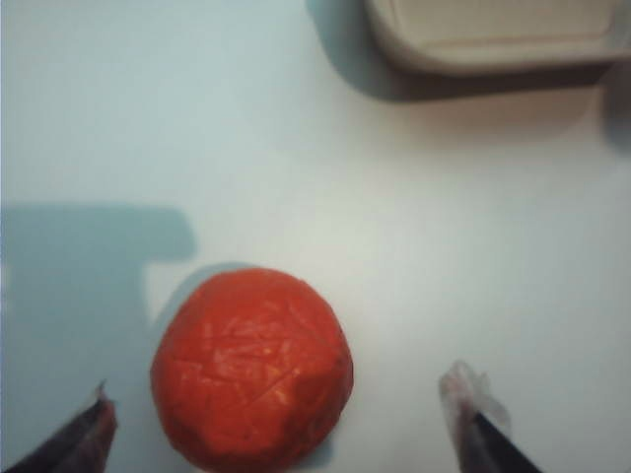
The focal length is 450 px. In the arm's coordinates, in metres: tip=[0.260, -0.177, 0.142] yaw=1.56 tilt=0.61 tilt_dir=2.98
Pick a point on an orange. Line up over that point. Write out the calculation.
Orange: at (253, 370)
Where the gripper would land: (277, 374)
Offset right in the image ≈ -0.007 m
Offset up in the image ≈ 0.001 m
Image right, in the arm's axes = (cos(yaw), sin(yaw)) = (cos(1.56), sin(1.56)) = (0.011, 1.000)
Image up, in the arm's axes = (-sin(yaw), cos(yaw)) = (-1.000, 0.011)
Move = offset right * image right + offset up * image up = -0.007 * (0.011, 1.000) + 0.001 * (-1.000, 0.011) = (-0.001, -0.007) m
New position = tip + move = (0.260, -0.177) + (-0.001, -0.007) = (0.259, -0.184) m
Length of the move = sqrt((-0.001)^2 + (-0.007)^2) = 0.007 m
Lined up before the move (within 0.02 m)? 0.007 < 0.02, so yes
